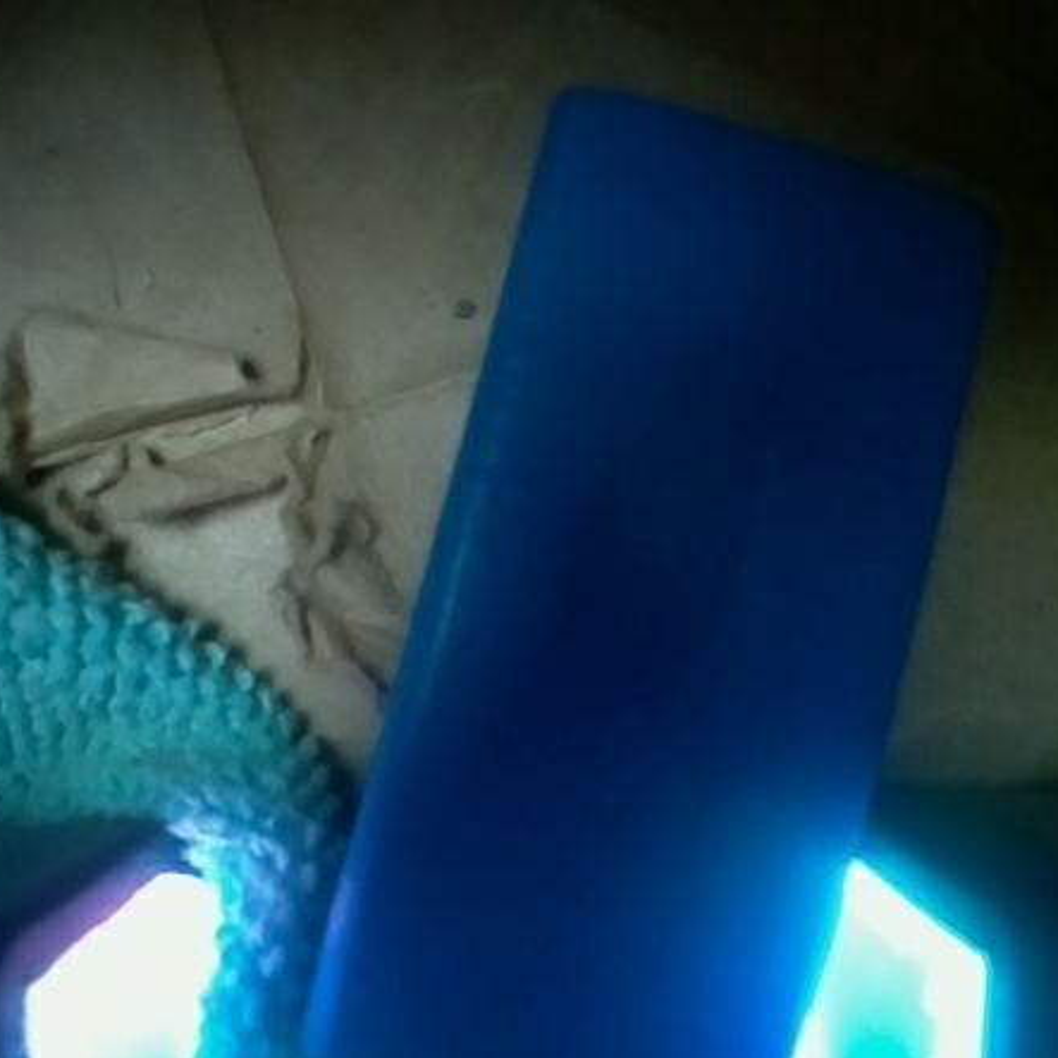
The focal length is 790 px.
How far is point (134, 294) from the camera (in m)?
0.06
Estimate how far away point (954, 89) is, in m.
0.06
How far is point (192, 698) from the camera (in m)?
0.07
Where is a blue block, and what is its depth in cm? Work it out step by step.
Location: (646, 693)
Edge pixels: (428, 572), (894, 699)
Size in pixels = √((894 − 428)² + (699 − 572)²) = 483 px
True size ≈ 3.8 cm
Depth = focal length × true size / size in pixels = 790 × 3.8 / 483 = 6.2 cm
